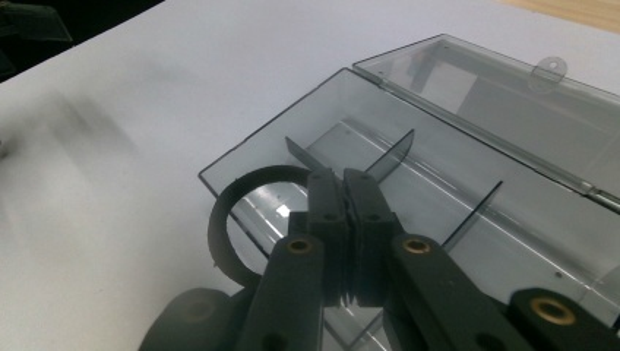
What is the depth value of pixel 575,122, in m? Answer in JSON. -> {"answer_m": 0.210}
Range to pixel 388,34, in m? Answer in JSON. -> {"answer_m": 0.299}
How far away does pixel 167,206 sit from the point where this was shot, in m? Answer in JSON. -> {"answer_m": 0.229}
does pixel 63,130 sit further than 0.6 m away from the lens
Answer in JSON. -> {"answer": false}
Depth of pixel 541,170 from the viewer, in m? Answer in JSON. -> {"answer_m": 0.152}
Judge whether pixel 27,204 lies more than 0.1 m away from the camera. Answer in JSON. -> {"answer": true}
What's the length of the vector from pixel 167,206 to pixel 388,34, in m? Answer in JSON. -> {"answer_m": 0.246}
the depth at pixel 585,211, in m? Answer in JSON. -> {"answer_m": 0.144}
